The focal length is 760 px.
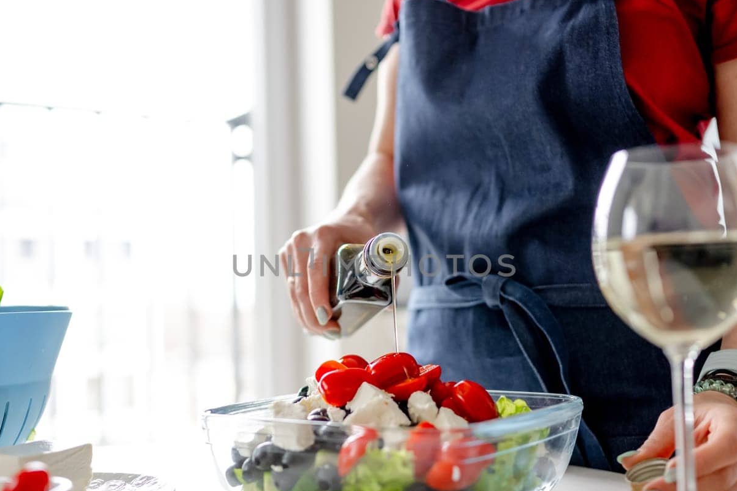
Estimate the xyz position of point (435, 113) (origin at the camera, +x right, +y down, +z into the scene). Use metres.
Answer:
(0.10, -0.20, 1.13)

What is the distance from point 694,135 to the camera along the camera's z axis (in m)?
1.01

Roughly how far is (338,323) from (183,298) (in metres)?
1.55

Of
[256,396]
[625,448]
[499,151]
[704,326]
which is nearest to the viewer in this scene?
[704,326]

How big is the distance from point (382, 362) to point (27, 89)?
6.25 ft

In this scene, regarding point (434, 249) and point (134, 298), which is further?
point (134, 298)

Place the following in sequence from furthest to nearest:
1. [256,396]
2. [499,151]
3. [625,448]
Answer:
[256,396], [499,151], [625,448]

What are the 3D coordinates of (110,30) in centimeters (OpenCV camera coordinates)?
(-75, -63, 222)

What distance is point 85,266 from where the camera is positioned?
2269 millimetres

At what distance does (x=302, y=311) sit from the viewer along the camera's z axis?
97 centimetres

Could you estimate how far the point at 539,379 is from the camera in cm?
94

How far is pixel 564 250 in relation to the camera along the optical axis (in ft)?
3.27

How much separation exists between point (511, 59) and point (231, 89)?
153 cm

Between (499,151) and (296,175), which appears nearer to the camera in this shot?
(499,151)

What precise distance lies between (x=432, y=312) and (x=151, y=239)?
146cm

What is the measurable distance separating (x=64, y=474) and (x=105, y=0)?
1.91 m

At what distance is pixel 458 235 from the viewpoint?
3.61 feet

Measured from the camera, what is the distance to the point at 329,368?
2.22 ft

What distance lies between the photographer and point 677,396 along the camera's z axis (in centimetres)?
44

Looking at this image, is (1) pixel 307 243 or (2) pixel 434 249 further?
(2) pixel 434 249

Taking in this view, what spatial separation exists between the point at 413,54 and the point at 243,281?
4.99ft

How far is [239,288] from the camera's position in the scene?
258 centimetres

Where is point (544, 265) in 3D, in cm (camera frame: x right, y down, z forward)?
(23, 3, 100)
